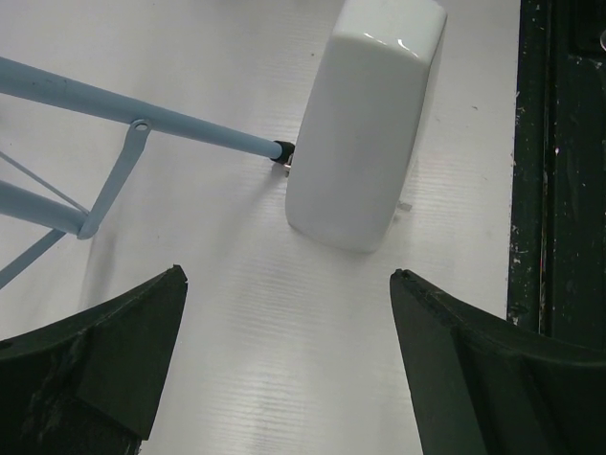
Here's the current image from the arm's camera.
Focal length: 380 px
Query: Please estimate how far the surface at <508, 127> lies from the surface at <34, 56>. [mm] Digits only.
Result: 452
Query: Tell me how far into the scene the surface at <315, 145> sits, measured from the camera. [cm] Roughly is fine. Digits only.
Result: 20
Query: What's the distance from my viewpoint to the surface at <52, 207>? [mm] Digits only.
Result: 249
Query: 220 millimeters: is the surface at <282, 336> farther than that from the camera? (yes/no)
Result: Yes.
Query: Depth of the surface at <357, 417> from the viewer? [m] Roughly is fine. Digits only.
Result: 0.29
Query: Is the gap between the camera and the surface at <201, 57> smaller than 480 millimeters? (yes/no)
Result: Yes.
